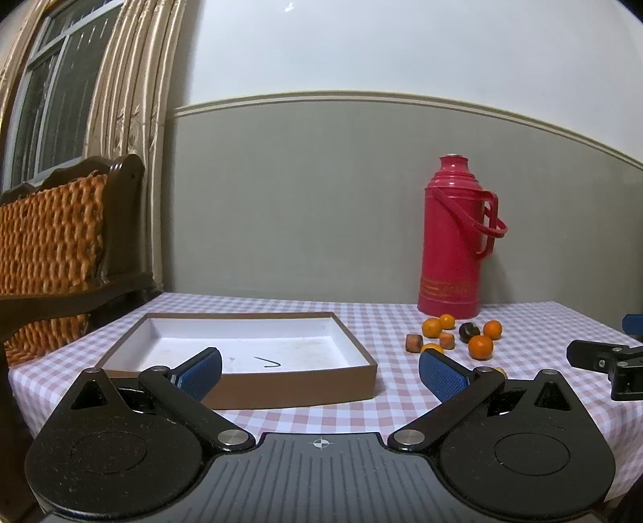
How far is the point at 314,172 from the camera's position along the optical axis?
2.435 ft

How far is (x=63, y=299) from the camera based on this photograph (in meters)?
0.41

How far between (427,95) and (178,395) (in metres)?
0.89

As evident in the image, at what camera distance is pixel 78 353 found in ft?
1.17

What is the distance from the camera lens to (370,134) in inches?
28.06

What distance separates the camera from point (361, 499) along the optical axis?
0.04 m

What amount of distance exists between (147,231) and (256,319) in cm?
50.7

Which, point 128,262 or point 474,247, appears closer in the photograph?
point 474,247

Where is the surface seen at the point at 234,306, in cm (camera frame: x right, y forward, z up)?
(-20.4, 68.8, -7.0)

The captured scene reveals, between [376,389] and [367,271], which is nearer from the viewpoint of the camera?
[376,389]

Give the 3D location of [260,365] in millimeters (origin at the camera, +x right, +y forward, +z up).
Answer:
(-85, 402, -124)

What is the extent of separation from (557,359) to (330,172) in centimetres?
66.0

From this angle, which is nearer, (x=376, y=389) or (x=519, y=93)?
(x=376, y=389)

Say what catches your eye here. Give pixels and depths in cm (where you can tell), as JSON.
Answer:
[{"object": "orange woven cushion", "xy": [48, 249]}, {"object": "tall red thermos", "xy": [454, 237], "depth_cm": 58.9}]

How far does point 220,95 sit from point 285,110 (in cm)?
22.7

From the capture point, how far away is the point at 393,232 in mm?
751

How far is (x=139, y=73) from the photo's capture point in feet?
2.14

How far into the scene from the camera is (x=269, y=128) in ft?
2.40
